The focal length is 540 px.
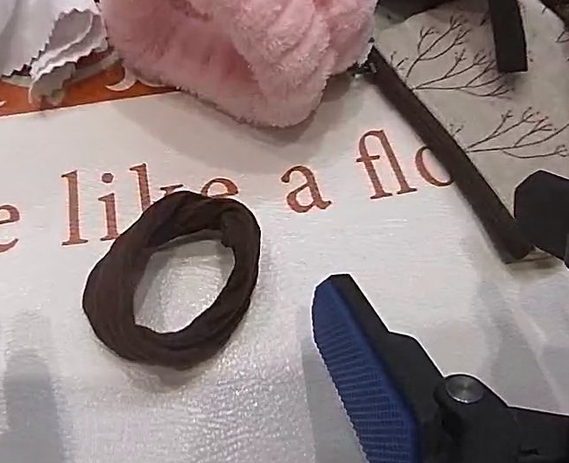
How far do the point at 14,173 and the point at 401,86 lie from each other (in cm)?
13.3

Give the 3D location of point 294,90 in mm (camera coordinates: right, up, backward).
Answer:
(3, 39, -149)

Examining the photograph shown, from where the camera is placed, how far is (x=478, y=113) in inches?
6.79

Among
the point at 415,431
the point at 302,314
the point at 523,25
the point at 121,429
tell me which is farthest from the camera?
the point at 523,25

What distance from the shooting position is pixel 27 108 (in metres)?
0.167

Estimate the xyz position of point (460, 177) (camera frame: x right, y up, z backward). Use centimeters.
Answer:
(5.9, 1.6, -17.1)

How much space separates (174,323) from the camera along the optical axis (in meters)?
0.137

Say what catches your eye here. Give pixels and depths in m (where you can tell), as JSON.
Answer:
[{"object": "ring", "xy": [173, 293]}, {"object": "small white scalloped cloth", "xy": [27, 21], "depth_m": 0.164}, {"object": "fluffy pink headband", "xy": [236, 7], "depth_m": 0.130}]

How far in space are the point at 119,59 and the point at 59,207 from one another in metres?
0.066

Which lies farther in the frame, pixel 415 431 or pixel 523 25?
pixel 523 25

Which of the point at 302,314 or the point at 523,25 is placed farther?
the point at 523,25

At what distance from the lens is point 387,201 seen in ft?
0.541

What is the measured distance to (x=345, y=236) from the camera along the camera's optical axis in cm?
15.7

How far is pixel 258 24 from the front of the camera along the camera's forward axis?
0.133 m

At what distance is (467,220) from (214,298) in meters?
0.082

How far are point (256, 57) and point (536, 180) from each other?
0.080 m

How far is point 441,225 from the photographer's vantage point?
16.3 cm

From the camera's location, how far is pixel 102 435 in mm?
120
